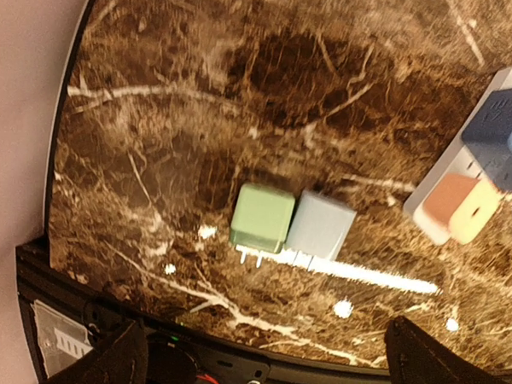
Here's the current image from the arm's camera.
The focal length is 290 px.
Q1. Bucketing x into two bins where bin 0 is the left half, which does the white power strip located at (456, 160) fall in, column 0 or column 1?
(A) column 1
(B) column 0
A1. A

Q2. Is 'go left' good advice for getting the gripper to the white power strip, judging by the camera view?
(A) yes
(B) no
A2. B

